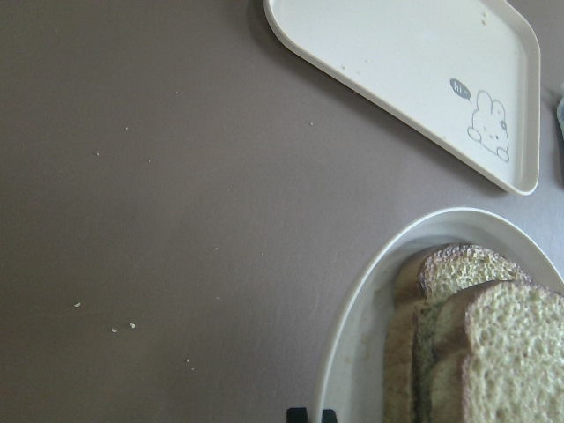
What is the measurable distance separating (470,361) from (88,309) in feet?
0.567

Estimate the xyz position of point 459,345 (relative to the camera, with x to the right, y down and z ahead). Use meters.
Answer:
(0.067, 0.050, 0.154)

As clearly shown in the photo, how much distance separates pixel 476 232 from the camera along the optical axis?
22.2cm

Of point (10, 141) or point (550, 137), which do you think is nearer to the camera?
point (10, 141)

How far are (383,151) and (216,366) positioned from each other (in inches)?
7.95

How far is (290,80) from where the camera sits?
0.964 feet

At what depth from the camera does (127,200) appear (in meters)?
0.223

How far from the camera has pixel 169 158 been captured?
23.9 centimetres

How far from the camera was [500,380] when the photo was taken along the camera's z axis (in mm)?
150

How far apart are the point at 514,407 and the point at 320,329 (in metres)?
0.130

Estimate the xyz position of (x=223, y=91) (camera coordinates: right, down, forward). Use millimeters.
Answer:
(-38, -80, 266)

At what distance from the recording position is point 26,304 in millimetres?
191

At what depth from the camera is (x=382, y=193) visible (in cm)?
31.3

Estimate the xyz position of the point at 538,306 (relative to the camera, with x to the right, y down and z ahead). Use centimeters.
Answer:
(10.7, 3.9, 17.1)

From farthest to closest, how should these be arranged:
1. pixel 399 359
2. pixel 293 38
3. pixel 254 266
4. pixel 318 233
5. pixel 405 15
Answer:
pixel 405 15, pixel 293 38, pixel 318 233, pixel 254 266, pixel 399 359

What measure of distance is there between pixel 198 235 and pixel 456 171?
0.241m

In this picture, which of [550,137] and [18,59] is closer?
[18,59]

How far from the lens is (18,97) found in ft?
0.683

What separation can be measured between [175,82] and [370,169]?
0.153 m

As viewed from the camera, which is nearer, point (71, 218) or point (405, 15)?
point (71, 218)

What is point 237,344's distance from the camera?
234 millimetres

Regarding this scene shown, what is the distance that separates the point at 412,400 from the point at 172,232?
0.147 metres

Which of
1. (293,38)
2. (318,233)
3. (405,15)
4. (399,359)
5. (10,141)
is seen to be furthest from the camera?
(405,15)
